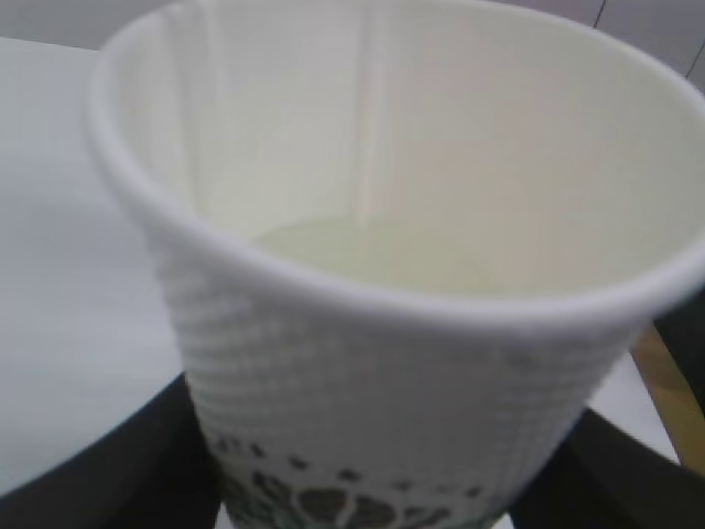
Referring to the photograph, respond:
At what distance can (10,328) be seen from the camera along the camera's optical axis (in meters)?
0.199

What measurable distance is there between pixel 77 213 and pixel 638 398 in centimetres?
24.3

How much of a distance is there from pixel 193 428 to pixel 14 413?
0.133m

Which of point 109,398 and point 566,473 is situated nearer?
point 566,473

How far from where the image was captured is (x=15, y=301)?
20.8cm

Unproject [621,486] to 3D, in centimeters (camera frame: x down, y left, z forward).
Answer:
(2.8, -3.1, 6.4)

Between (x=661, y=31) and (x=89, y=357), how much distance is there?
0.609 metres

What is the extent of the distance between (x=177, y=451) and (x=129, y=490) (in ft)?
0.036

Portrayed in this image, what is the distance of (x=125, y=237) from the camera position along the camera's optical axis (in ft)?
0.795

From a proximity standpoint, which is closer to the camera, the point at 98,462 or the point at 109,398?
the point at 98,462

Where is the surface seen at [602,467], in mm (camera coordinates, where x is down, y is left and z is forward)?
(27, -30, 67)

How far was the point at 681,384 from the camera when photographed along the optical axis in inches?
7.37

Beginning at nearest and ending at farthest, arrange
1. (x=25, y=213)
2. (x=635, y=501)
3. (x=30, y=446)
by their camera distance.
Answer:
1. (x=635, y=501)
2. (x=30, y=446)
3. (x=25, y=213)

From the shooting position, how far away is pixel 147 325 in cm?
21.1

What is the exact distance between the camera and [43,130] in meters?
0.287

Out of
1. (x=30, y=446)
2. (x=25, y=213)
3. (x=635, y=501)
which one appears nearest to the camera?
(x=635, y=501)

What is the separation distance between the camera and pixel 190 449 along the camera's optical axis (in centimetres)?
7.9

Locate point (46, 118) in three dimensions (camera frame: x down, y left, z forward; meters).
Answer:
(-0.071, 0.167, 0.295)

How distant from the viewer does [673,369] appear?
0.627 feet

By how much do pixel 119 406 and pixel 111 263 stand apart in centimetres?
7.0

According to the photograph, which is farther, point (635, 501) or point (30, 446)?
point (30, 446)

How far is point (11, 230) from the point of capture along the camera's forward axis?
233mm

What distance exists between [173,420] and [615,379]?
0.562ft
